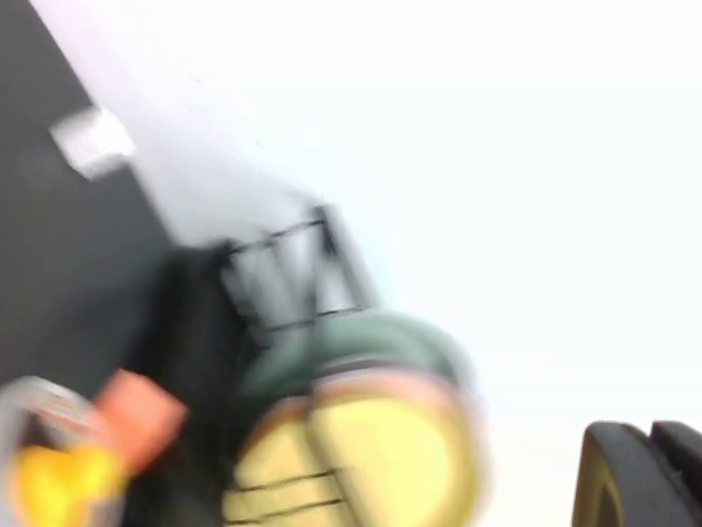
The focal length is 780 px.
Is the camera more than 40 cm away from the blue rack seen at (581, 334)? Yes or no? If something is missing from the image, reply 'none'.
none
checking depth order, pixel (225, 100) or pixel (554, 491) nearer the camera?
Pixel (225, 100).
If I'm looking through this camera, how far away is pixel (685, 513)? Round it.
8 cm.
